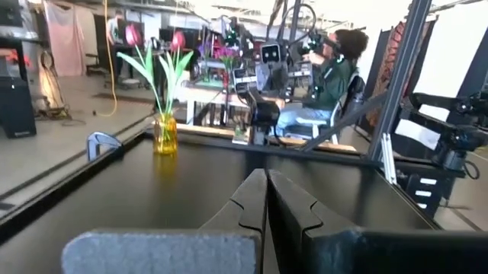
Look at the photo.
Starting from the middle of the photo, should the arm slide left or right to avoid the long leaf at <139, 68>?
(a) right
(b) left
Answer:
a
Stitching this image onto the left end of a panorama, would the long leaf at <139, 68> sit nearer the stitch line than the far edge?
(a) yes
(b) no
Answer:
b
